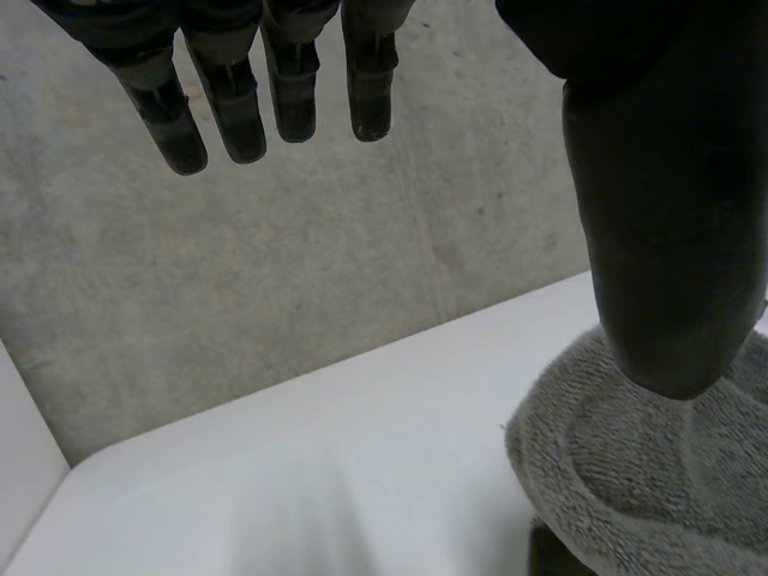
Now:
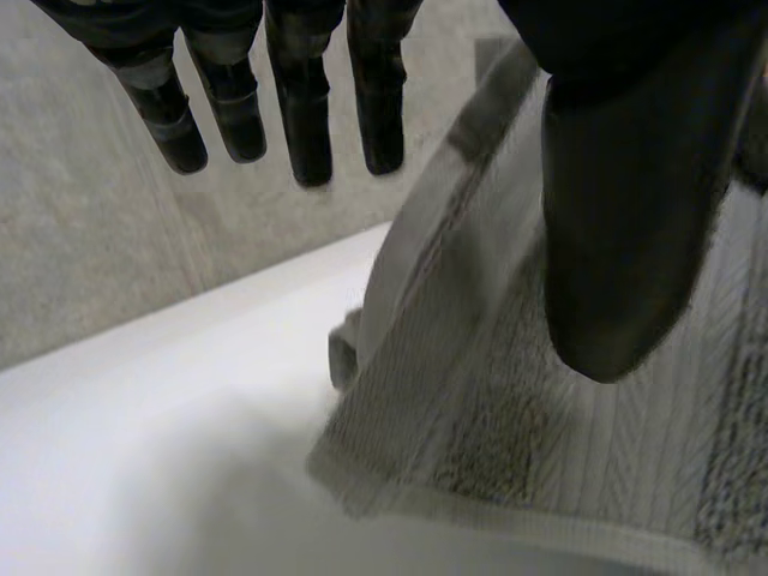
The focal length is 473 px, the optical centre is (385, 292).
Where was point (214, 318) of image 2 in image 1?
[464, 354]
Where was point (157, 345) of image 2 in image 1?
[425, 372]
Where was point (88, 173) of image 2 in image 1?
[378, 232]
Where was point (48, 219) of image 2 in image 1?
[351, 266]
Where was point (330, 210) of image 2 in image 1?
[554, 254]
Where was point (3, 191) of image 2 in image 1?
[328, 248]
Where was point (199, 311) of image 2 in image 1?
[449, 342]
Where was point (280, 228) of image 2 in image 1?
[510, 270]
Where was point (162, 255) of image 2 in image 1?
[420, 292]
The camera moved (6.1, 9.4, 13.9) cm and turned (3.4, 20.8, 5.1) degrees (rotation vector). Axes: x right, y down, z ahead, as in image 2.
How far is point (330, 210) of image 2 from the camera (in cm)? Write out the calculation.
Match in image 1: (554, 254)
Lens distortion: small
With the camera's turn undone = (554, 254) rotated by (-3.4, -20.8, -5.1) degrees = (373, 277)
Parallax in y = 277 − 210 = 67 px
Pixels from centre = 277 − 292 = -15 px
Depth = (focal length × move down − pixels from centre × move ahead) ÷ parallax = (473 × 9.4 − (-15) × 13.9) ÷ 67 = (4446.2 − (-208.5)) ÷ 67 = 4654.7 ÷ 67 = 69.5 cm
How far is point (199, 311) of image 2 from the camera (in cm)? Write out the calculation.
Match in image 1: (449, 342)
Lens distortion: small
With the camera's turn undone = (449, 342) rotated by (-3.4, -20.8, -5.1) degrees = (281, 374)
Parallax in x = 281 − 199 = 82 px
Pixels from centre = 281 − 385 = -104 px
Depth = (focal length × move right − pixels from centre × move ahead) ÷ parallax = (473 × 6.1 − (-104) × 13.9) ÷ 82 = (2885.3 − (-1445.6)) ÷ 82 = 4330.9 ÷ 82 = 52.8 cm
